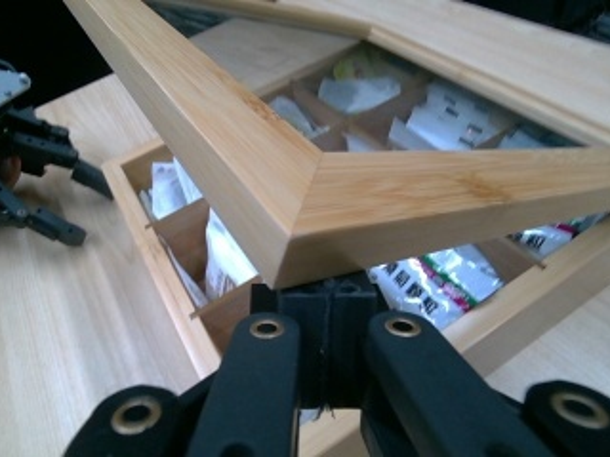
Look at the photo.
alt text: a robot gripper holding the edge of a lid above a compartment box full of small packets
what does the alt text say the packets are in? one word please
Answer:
box
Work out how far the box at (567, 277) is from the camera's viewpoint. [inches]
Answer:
Its depth is about 7.2 inches.
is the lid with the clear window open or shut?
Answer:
partly open
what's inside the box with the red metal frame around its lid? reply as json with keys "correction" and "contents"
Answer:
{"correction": "the lid's frame is light wood, not red metal", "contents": "small packets in divided compartments"}
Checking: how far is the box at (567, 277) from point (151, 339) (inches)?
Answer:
roughly 9.2 inches
